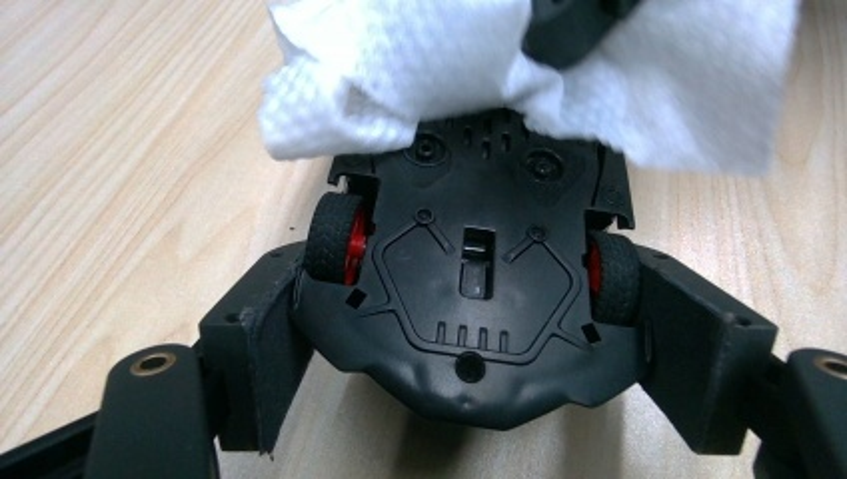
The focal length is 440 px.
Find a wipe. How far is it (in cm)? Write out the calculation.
Pixel: (398, 64)
Edge pixels: (264, 86), (782, 86)
Size in the image = 782 − 264 = 518 px
Physical size ≈ 10.6 cm
Distance from the camera = focal length × physical size / size in the image = 440 × 10.6 / 518 = 9.0 cm
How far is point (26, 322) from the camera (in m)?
0.133
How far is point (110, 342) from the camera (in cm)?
12.7
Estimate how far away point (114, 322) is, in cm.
13.0
